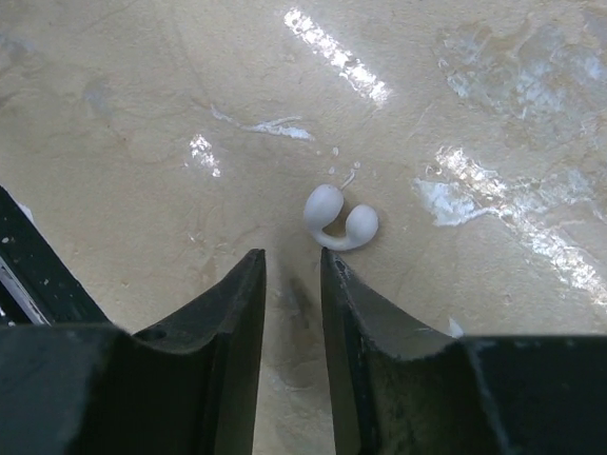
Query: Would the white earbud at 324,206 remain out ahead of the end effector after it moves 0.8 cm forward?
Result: Yes.
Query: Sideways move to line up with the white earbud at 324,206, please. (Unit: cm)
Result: Roughly 1.2 cm right for the white earbud at 324,206.
